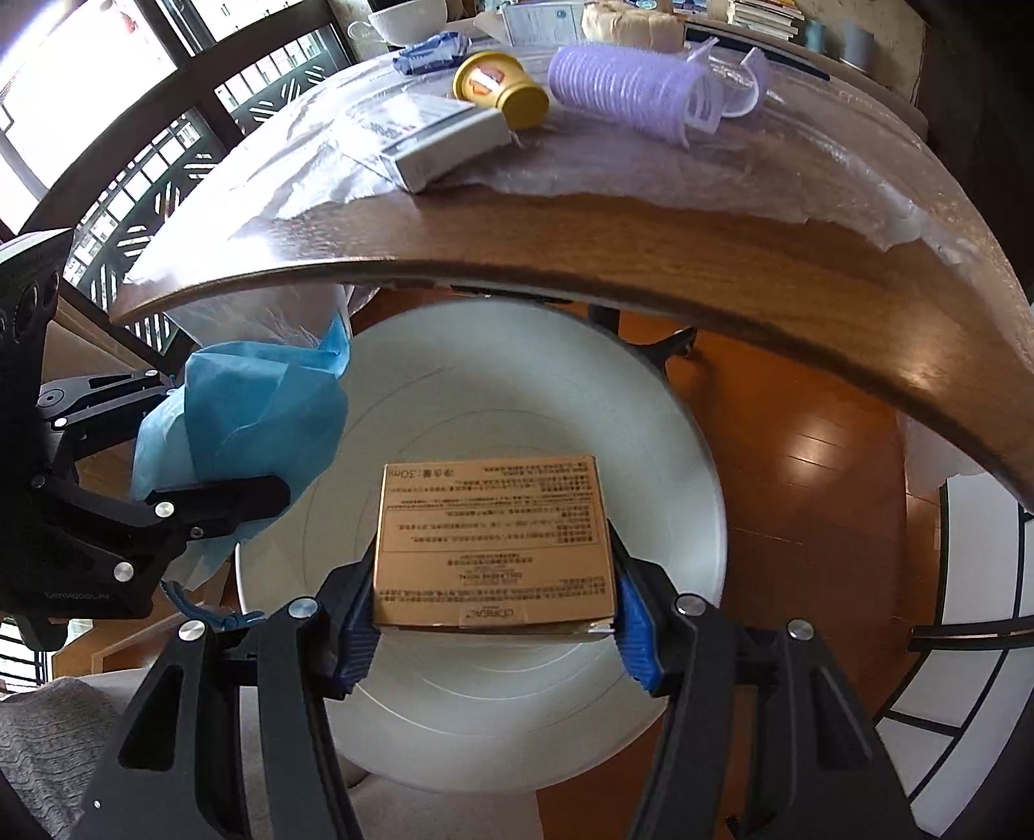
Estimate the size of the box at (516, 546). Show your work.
Physical span ≈ 5.8 cm
Endpoints: (376, 546), (609, 546)
Apparent span = 609 - 376 = 233 px
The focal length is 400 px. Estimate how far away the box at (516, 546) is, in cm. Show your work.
Depth = focal length * physical span / apparent span = 400 * 5.8 / 233 = 10.0 cm
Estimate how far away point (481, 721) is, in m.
0.205
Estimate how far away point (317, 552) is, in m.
0.248
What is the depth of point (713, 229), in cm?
9.8
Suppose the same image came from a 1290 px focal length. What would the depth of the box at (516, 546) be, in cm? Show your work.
Depth = focal length * physical span / apparent span = 1290 * 5.8 / 233 = 32.1 cm
